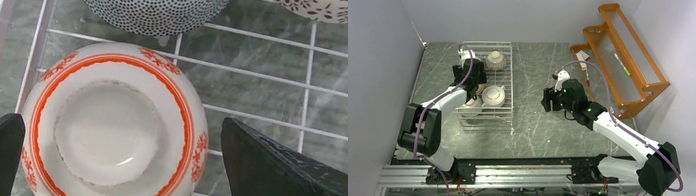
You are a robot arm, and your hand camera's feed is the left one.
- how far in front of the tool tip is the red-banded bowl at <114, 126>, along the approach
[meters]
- 0.007 m.
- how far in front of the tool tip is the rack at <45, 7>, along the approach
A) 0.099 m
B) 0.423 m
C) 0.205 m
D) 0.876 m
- A)
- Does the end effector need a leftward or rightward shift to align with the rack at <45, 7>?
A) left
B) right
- A)
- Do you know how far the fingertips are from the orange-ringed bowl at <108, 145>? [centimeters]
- 1.8 cm.
